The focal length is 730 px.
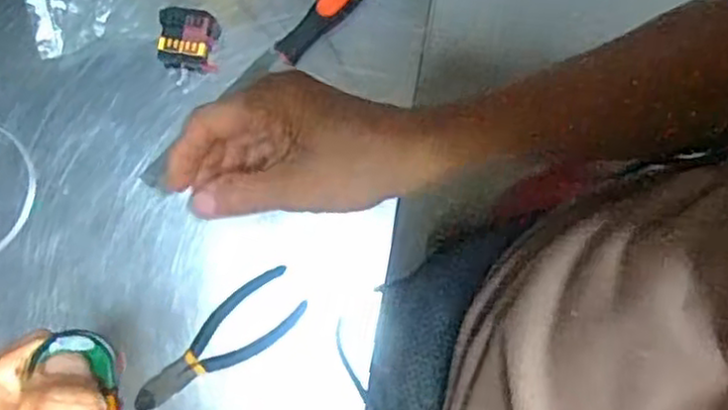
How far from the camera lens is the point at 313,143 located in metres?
0.364

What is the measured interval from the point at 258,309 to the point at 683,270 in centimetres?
35.3

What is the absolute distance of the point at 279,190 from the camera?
1.211 ft

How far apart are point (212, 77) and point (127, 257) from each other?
0.163 m

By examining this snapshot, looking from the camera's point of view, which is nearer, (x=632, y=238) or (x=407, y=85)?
(x=632, y=238)

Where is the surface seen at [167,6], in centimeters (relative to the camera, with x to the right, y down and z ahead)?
(-16.2, -16.3, 58.2)

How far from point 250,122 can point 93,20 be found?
287 mm

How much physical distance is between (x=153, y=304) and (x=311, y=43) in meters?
0.247

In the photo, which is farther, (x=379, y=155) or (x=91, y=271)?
(x=91, y=271)

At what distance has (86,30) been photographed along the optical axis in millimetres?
577

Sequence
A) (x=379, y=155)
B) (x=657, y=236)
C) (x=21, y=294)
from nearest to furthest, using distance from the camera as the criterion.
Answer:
1. (x=657, y=236)
2. (x=379, y=155)
3. (x=21, y=294)

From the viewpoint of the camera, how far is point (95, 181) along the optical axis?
1.930ft

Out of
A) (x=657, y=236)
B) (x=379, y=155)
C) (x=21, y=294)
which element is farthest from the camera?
(x=21, y=294)

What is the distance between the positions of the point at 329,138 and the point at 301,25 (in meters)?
0.246

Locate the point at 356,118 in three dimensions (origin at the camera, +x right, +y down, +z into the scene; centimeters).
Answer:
(-0.4, -4.5, 37.5)

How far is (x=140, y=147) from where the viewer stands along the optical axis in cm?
58.7

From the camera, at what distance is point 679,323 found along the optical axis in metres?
0.301

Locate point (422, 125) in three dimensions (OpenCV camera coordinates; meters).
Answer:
(0.031, -0.042, 0.384)

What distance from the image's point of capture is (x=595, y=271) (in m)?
0.345

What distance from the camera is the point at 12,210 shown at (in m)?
0.586

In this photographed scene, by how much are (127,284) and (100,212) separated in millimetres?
63

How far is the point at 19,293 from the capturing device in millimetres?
581

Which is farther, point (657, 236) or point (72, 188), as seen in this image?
point (72, 188)
